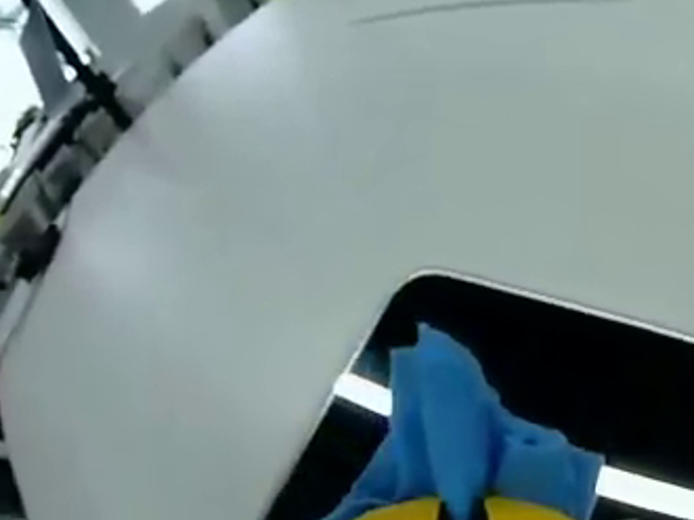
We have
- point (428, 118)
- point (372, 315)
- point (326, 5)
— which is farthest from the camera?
point (326, 5)

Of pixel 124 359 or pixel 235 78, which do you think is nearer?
pixel 124 359

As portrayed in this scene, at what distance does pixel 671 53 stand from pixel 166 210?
408 mm

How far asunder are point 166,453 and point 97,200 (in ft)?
1.514

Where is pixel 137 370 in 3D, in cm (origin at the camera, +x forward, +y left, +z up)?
(25.9, 13.9, -6.6)

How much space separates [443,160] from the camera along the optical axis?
230mm

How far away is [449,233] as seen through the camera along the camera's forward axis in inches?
7.72

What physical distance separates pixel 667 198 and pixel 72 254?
580mm

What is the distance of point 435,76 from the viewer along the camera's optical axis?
0.965ft

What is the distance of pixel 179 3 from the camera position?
4.206 metres

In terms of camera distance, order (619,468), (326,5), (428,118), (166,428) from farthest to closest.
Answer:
(326,5)
(428,118)
(166,428)
(619,468)

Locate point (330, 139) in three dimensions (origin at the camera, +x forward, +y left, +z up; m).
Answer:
(0.302, 0.014, 0.084)

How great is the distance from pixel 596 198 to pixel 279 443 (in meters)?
0.172

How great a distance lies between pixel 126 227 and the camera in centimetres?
40.9

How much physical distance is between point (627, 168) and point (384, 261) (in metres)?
0.122

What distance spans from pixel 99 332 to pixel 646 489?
36.5 centimetres

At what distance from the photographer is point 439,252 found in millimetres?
192

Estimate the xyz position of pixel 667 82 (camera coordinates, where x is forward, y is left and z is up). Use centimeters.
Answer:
(19.1, -17.6, 10.9)

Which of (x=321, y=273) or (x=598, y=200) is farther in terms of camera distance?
(x=321, y=273)

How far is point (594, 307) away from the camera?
141 millimetres

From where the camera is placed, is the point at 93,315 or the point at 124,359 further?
the point at 93,315

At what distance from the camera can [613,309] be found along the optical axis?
13.7 centimetres

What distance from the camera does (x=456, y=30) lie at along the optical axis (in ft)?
1.096
